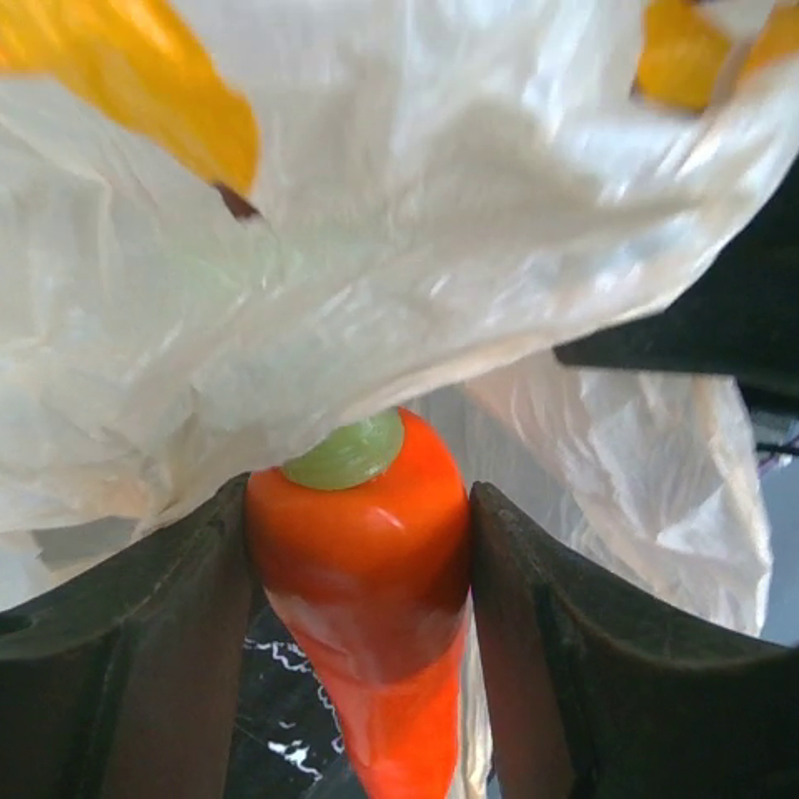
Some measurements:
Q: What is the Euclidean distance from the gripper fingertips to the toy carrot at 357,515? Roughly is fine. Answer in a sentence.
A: The distance separating the toy carrot at 357,515 from the fingertips is 3 cm.
